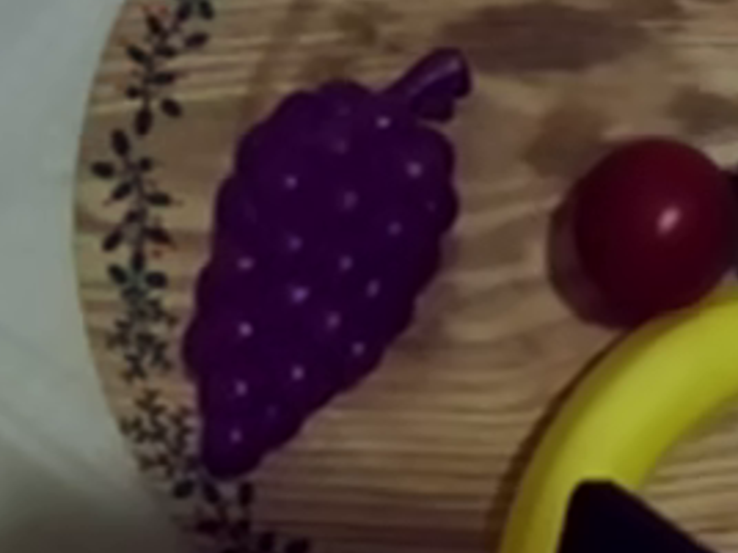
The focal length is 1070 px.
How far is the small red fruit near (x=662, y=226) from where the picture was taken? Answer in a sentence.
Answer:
It's 29.1 centimeters away.
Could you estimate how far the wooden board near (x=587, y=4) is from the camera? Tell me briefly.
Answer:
34.6 centimeters or so.
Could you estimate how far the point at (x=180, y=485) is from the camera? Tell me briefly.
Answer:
Around 33.6 centimeters.
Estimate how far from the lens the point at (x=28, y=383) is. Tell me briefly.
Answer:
35.4 centimeters from the camera.
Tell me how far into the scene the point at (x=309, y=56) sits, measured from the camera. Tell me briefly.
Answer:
Maybe 35.2 centimeters.
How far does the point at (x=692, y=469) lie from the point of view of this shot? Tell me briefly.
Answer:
About 32.8 centimeters from the camera.
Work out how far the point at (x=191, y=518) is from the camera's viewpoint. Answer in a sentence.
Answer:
It's 33.4 centimeters away.
